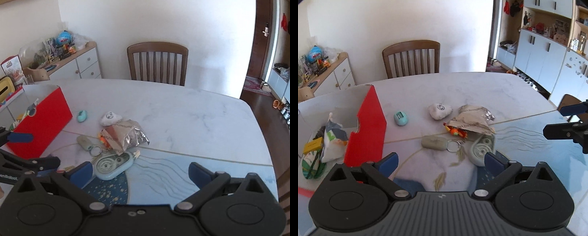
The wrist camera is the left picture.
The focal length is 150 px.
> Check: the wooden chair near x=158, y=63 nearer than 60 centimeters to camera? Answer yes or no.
no
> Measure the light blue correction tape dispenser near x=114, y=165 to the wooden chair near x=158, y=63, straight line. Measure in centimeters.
99.0 centimeters
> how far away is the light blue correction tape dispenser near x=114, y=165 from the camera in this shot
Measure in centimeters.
27.1 centimeters
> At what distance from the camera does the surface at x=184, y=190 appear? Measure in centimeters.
23.7 centimeters
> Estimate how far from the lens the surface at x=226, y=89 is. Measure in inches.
44.9 inches
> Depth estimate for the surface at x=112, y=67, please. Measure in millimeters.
1273 millimeters
